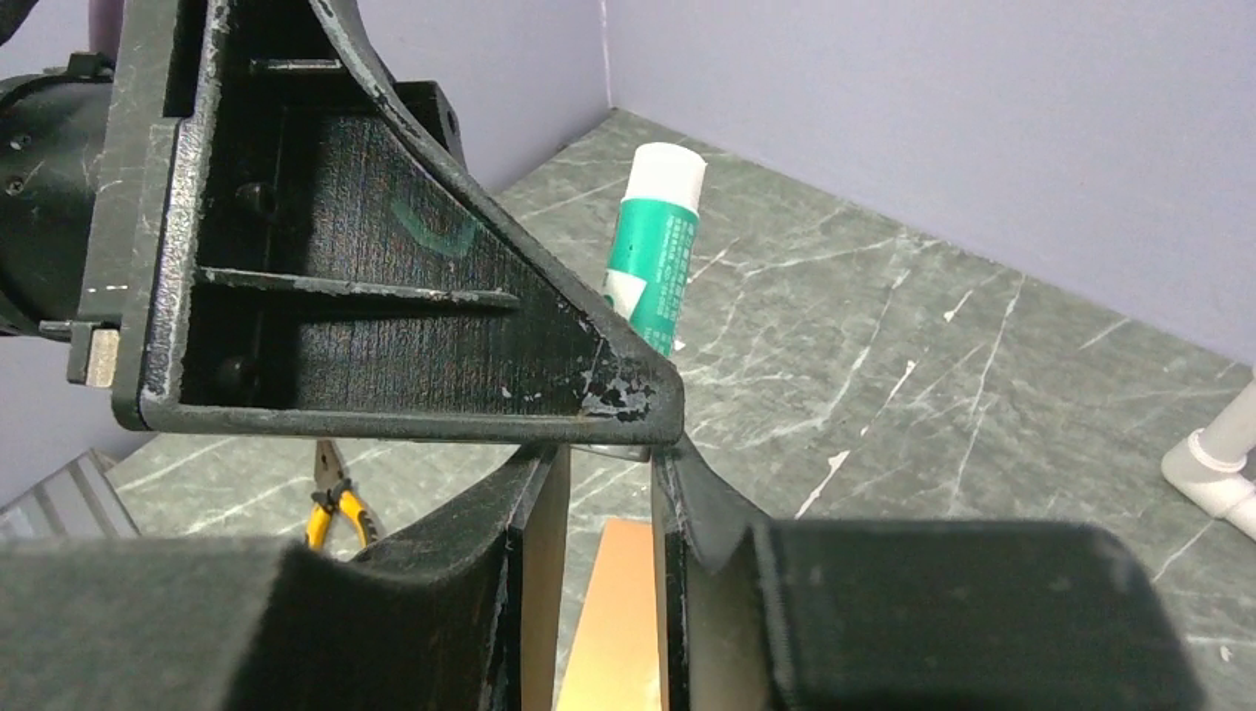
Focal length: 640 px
Is the small white cap seen at column 668, row 169's width under 2 inches?
yes
how far apart the glue stick seen at column 647, row 265 and the small white cap seen at column 668, row 169
Measure in inches. Roughly is fine. Answer in a sentence.
It's about 1 inch.
From the camera, how far is the glue stick seen at column 647, row 265? Measure in inches. Roughly is fine. Tell me briefly.
Somewhere near 6 inches.
